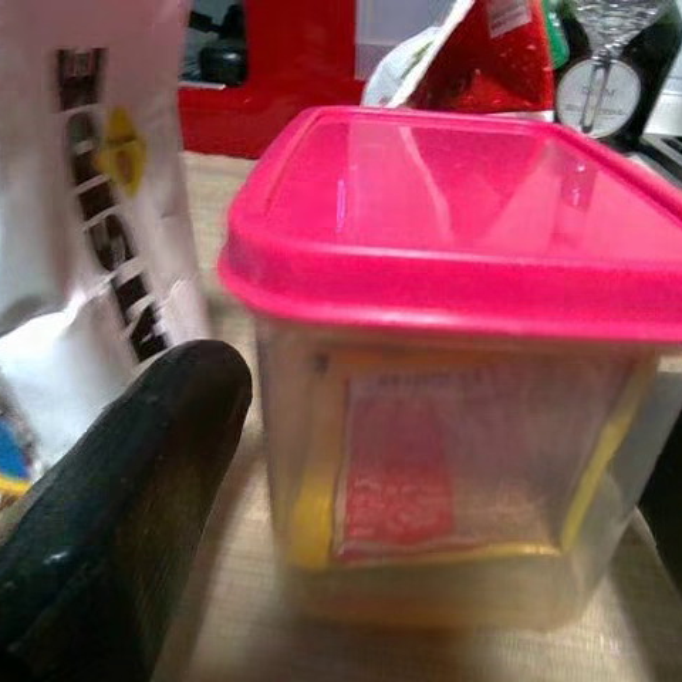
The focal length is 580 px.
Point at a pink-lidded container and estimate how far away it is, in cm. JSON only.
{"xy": [489, 357], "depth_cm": 6.4}
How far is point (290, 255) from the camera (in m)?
0.056
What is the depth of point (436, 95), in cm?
15.5
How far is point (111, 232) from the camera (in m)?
0.095
